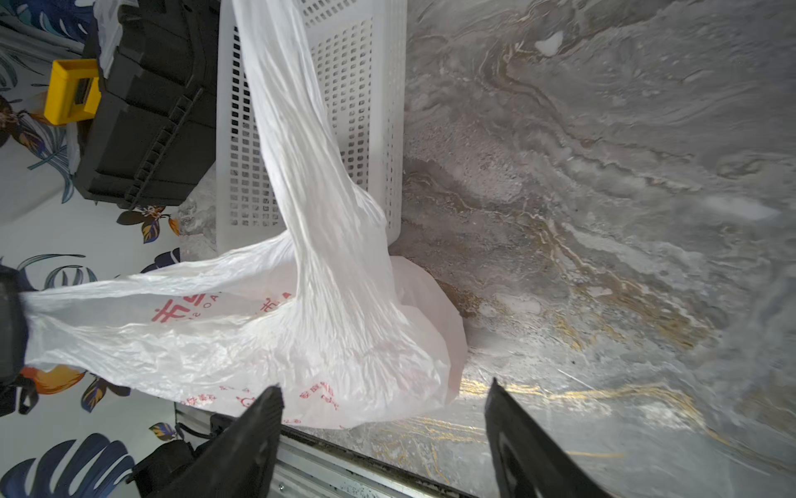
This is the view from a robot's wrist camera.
* **the white basket at pixel column 355, row 30 depth:** 37 cm.
* **pre-approach gripper alignment for the white basket at pixel column 355, row 30:** 4 cm to the left; 16 cm up.
